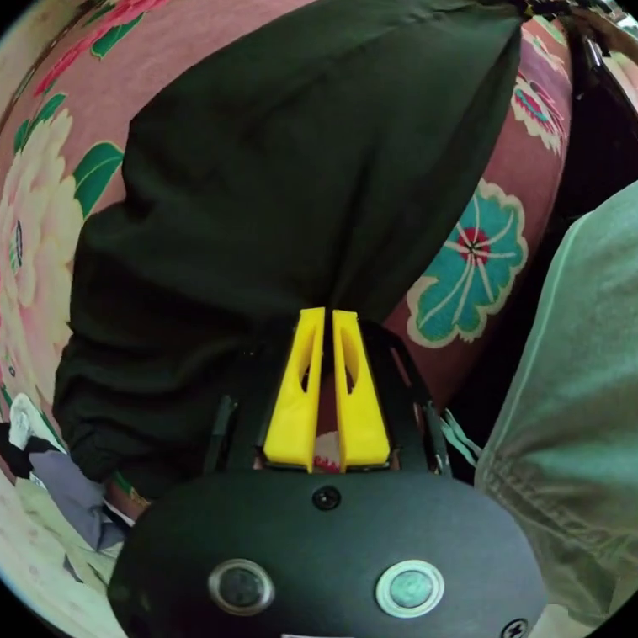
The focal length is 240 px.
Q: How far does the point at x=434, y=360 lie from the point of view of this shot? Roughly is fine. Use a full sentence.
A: The depth at the point at x=434, y=360 is 0.19 meters.
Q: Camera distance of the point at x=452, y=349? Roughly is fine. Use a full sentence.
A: From the lens, the point at x=452, y=349 is about 0.18 meters away.
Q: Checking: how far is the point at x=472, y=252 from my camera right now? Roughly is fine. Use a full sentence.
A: The point at x=472, y=252 lies at roughly 0.17 meters from the camera.
